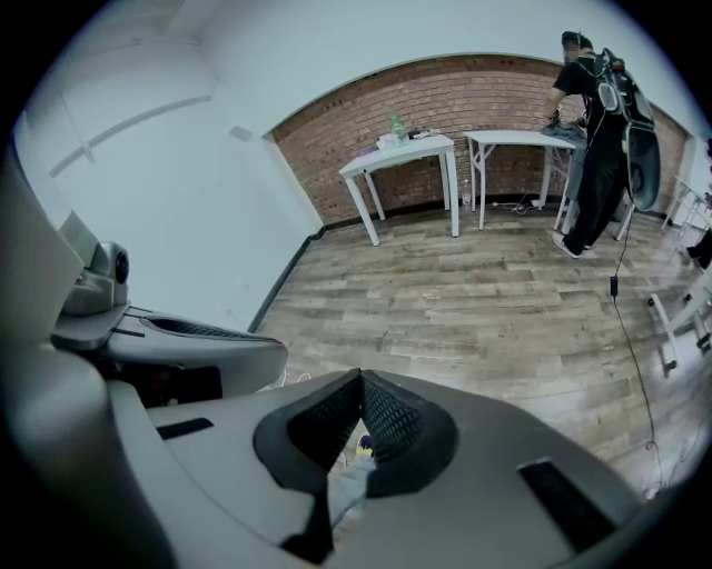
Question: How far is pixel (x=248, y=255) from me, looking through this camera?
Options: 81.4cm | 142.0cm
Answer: 142.0cm

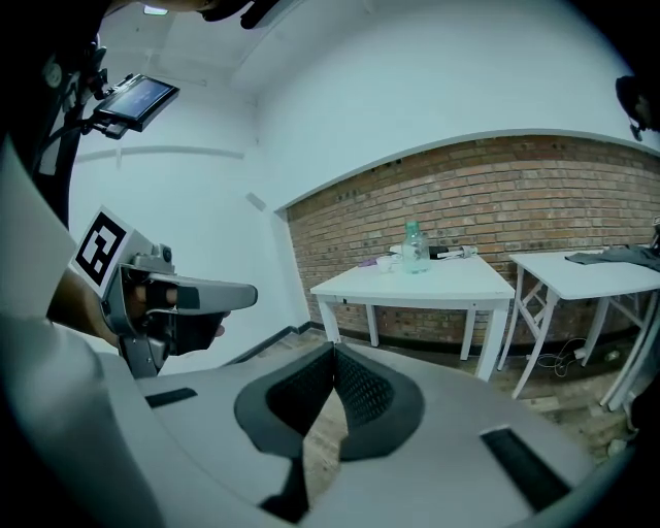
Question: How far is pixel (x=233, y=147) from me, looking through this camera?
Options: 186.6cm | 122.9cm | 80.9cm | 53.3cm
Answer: 122.9cm

